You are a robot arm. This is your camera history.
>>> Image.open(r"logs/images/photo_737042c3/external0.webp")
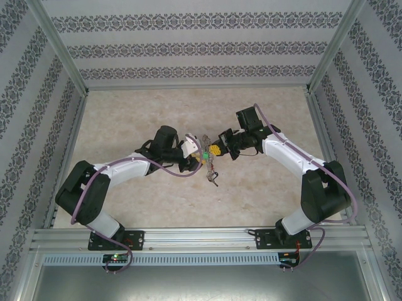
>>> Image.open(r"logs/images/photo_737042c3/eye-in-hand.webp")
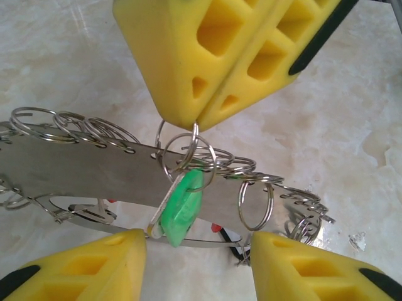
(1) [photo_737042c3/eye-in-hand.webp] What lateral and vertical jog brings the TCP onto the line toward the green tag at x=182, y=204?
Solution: left by 6 mm / up by 20 mm
